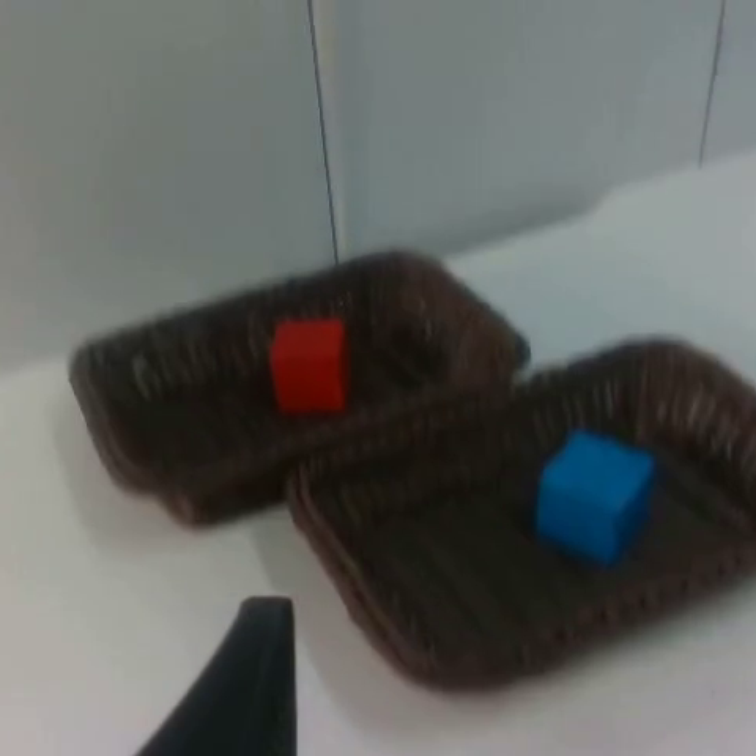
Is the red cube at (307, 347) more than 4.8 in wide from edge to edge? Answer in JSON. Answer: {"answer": false}
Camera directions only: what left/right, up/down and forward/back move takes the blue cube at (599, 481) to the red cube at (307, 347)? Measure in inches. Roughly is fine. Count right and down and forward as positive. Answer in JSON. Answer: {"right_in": -6, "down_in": -3, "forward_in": 5}
